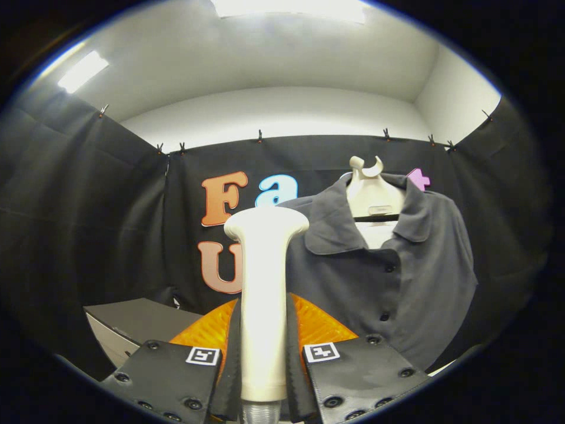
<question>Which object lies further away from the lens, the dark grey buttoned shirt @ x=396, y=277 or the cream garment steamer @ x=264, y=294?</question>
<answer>the dark grey buttoned shirt</answer>
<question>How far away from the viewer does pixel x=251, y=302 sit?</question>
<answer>0.110 m</answer>
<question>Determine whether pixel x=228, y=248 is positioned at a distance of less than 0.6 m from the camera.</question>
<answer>no</answer>
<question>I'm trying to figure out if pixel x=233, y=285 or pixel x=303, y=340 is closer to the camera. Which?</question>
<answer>pixel x=303, y=340</answer>
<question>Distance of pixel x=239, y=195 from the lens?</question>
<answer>1.047 m</answer>
